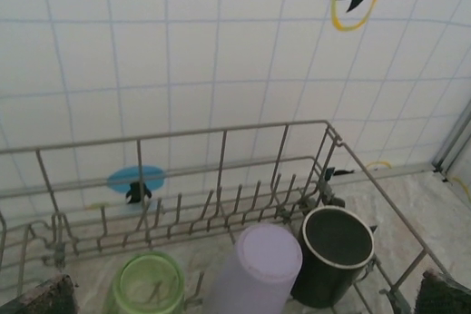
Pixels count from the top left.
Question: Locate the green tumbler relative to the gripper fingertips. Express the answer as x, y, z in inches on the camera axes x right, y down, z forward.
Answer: (-3.4, 3.2, 8.7)

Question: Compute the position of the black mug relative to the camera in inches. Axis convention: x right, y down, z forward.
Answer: (3.9, 3.0, 14.8)

